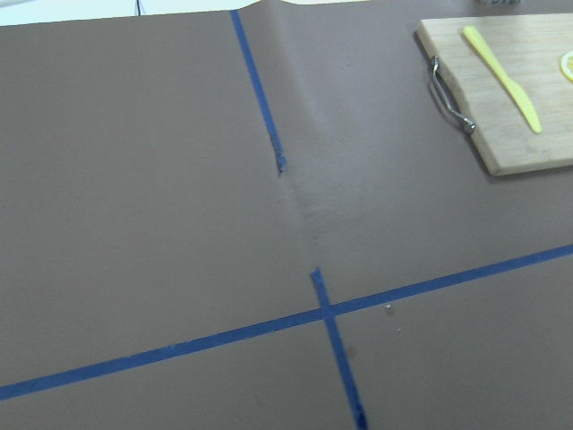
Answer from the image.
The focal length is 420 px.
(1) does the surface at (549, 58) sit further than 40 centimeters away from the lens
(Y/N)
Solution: Y.
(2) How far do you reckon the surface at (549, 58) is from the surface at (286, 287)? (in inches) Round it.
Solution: 19 inches.
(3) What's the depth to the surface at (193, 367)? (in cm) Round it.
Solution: 33 centimeters.
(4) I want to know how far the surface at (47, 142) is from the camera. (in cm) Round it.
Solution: 41 centimeters.
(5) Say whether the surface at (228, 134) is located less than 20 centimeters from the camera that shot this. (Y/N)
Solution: N.
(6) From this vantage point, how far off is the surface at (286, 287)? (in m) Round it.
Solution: 0.38 meters.
